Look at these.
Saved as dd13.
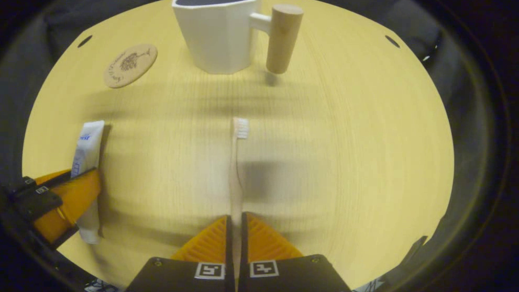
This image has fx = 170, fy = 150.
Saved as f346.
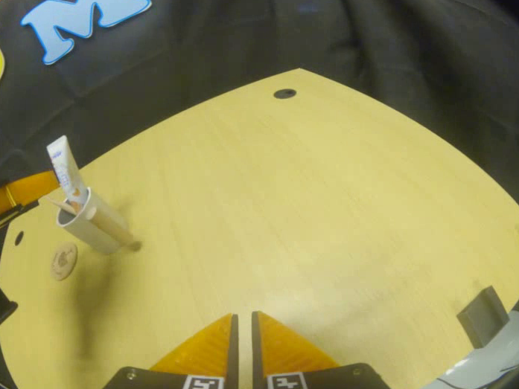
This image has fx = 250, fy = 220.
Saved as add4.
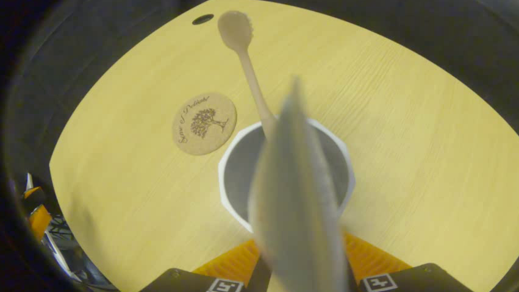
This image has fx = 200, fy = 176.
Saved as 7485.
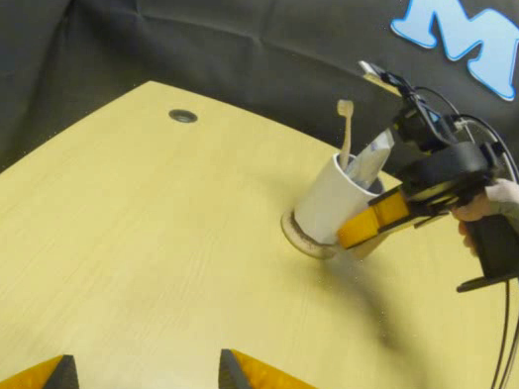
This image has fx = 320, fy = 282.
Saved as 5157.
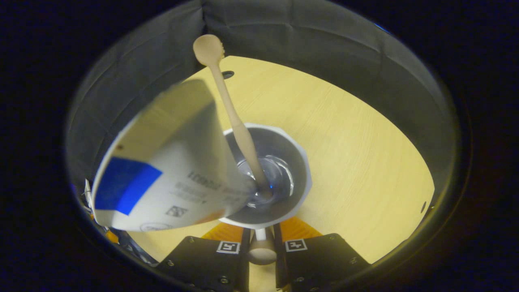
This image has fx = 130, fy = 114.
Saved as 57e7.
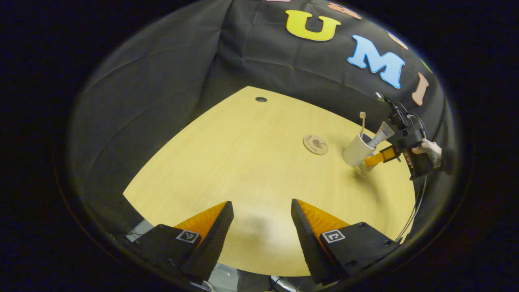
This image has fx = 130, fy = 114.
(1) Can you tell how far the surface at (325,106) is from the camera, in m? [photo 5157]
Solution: 0.260 m
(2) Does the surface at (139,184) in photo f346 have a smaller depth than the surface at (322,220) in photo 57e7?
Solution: no
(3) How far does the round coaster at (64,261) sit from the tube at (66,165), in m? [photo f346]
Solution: 0.243 m
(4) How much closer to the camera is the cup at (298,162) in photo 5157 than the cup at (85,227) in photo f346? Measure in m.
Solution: 0.170 m
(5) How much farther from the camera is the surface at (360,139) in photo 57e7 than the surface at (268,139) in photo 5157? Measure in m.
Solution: 0.203 m
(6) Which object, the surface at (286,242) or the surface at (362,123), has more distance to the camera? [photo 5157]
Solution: the surface at (362,123)
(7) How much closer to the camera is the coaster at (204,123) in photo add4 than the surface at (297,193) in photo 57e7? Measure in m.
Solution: 0.040 m
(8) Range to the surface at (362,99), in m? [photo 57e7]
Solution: 0.513 m
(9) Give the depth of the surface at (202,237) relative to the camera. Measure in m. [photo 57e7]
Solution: 0.065 m
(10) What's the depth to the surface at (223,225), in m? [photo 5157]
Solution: 0.093 m
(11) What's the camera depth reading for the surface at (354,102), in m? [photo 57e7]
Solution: 0.557 m
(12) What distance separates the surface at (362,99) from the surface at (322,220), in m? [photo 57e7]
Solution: 0.782 m
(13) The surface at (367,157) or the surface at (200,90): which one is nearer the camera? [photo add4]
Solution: the surface at (367,157)
